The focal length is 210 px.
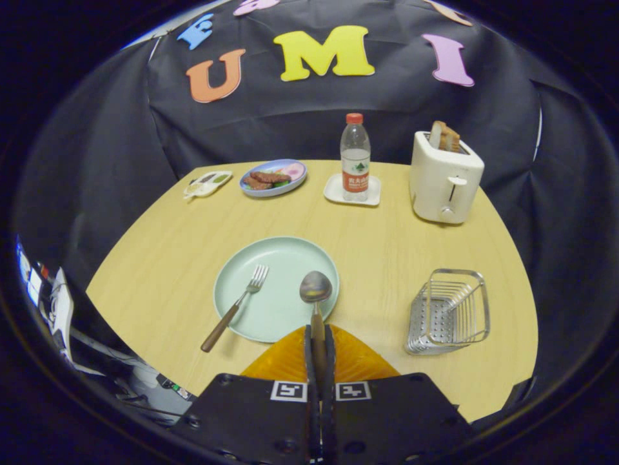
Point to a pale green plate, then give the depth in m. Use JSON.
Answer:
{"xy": [280, 255], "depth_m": 0.376}

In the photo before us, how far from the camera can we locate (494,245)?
12.25 inches

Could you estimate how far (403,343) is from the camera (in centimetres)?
22.5

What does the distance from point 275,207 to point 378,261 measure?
29.3cm

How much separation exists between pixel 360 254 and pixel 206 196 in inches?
21.10

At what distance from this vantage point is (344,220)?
1.433ft

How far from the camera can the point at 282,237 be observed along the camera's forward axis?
0.376 meters

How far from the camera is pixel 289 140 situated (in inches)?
29.74

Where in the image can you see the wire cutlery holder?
[448, 313]

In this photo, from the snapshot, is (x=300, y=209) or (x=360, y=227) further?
(x=300, y=209)

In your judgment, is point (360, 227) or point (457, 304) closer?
point (457, 304)

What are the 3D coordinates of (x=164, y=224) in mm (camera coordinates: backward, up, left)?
(-538, 32, 458)

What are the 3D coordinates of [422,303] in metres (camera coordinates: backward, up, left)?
(-0.230, -0.108, -0.149)

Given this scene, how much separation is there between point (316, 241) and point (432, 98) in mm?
699

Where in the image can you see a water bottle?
(355, 158)

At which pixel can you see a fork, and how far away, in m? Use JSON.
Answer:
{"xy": [235, 307], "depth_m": 0.280}

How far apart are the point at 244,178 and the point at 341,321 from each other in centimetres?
53.8

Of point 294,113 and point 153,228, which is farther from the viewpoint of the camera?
point 294,113

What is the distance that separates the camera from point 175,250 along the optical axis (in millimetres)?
439

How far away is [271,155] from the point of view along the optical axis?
82.5 centimetres

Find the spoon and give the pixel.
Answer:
(316,287)

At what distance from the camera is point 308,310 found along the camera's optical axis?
11.32 inches

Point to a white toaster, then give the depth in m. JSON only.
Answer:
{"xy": [443, 177], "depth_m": 0.304}
